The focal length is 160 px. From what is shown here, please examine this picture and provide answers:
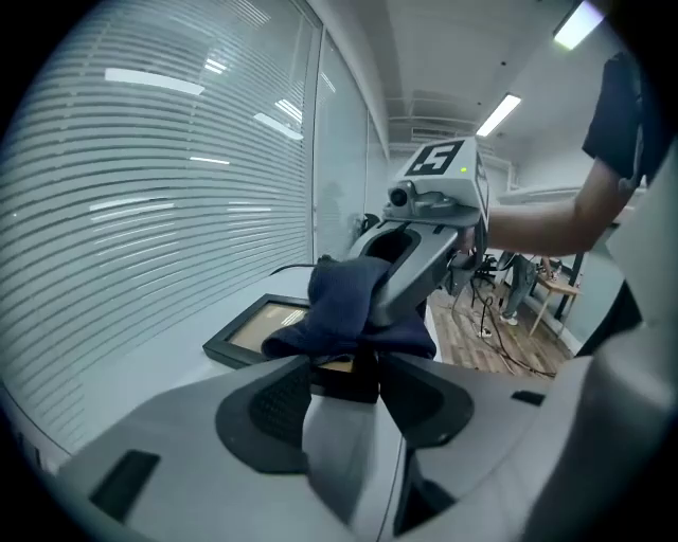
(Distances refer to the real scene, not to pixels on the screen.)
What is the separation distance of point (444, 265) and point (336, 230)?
98.5cm

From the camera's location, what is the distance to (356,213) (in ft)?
4.621

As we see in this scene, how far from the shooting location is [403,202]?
0.490 feet

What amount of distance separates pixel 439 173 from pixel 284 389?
7.63 inches

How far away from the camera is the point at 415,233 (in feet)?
0.450

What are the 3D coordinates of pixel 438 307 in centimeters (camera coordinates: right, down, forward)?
(146.5, 55.5, 218.3)

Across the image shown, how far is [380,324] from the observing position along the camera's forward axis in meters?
0.110

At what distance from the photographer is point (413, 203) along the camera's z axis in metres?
0.144

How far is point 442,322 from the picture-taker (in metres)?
1.843

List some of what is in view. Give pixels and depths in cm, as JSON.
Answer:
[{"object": "cloth", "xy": [350, 308], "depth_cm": 10.0}]

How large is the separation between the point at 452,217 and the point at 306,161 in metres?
0.741

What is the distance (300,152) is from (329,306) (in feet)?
2.453

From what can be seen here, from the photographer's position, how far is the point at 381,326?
111 mm

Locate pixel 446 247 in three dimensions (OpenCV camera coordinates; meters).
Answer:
(0.086, -0.020, 0.116)

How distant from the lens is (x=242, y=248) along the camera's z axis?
0.444 meters

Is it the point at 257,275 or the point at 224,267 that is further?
the point at 257,275

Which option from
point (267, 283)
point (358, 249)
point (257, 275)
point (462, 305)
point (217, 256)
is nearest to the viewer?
point (358, 249)

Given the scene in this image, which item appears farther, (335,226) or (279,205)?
(335,226)
